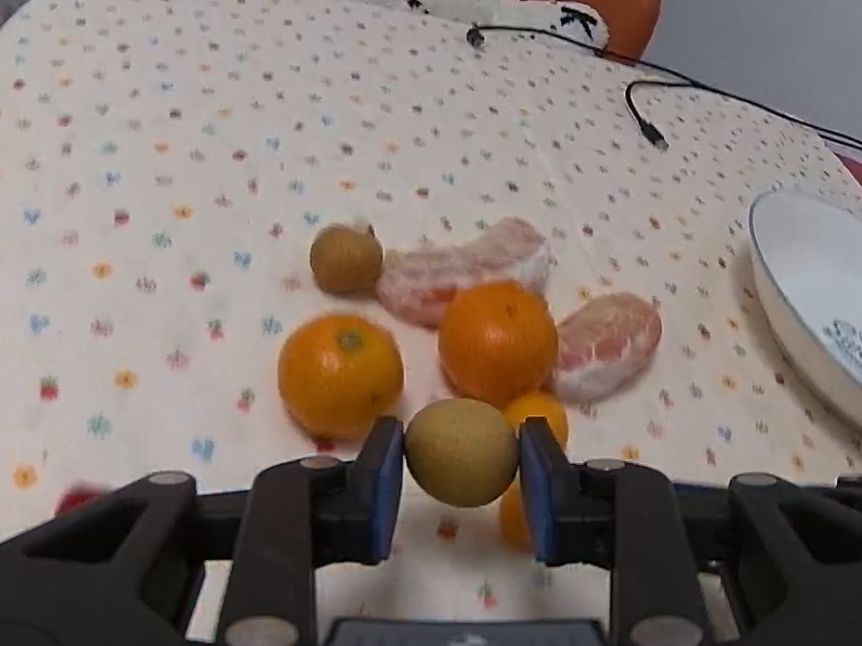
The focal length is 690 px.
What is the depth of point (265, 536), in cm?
8.1
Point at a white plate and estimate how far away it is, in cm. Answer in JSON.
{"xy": [861, 317], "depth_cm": 37.4}
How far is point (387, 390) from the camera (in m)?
0.198
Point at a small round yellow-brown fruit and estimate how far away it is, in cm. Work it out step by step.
Location: (459, 444)
Opposite edges: (461, 399), (461, 507)
Apparent span = 507 - 399 = 108 px
True span ≈ 2.4 cm
Depth = focal length × true span / apparent span = 690 × 2.4 / 108 = 15.3 cm
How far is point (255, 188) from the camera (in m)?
0.285
